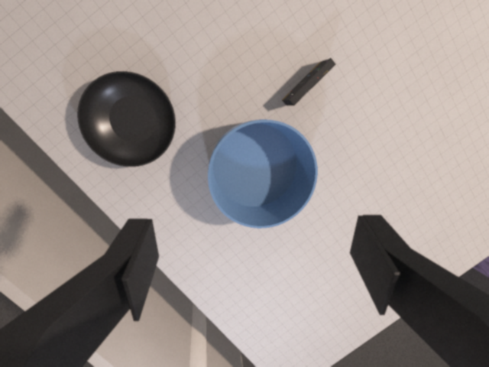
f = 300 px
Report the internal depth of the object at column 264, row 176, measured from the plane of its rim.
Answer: 7.6 centimeters.
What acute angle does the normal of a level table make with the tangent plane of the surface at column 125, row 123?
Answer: 90°.
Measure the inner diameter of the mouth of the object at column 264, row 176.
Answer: 16.1 centimeters.
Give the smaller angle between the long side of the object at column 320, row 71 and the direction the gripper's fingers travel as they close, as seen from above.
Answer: 44°.
